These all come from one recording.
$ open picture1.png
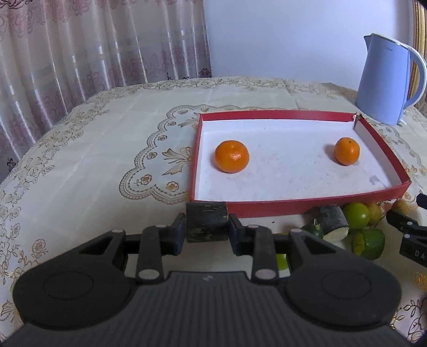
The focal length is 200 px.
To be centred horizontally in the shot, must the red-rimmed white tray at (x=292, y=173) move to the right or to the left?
Left.
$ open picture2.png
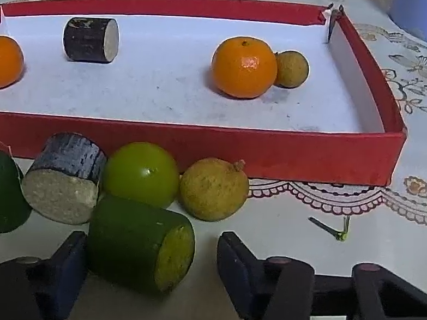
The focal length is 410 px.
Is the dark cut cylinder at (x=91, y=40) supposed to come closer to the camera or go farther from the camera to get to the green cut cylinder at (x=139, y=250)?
Closer.
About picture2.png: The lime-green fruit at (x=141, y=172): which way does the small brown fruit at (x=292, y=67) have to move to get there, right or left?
Left.
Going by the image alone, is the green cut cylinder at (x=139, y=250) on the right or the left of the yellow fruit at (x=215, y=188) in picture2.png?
Left.
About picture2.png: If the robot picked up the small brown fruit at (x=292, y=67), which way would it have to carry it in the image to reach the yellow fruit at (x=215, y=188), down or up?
Down.
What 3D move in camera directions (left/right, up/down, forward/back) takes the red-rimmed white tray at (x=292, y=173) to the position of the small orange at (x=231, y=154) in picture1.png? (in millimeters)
84 millimetres left / 24 millimetres up / 6 millimetres back.
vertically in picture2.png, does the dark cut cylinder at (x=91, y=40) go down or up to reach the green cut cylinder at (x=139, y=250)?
Down.
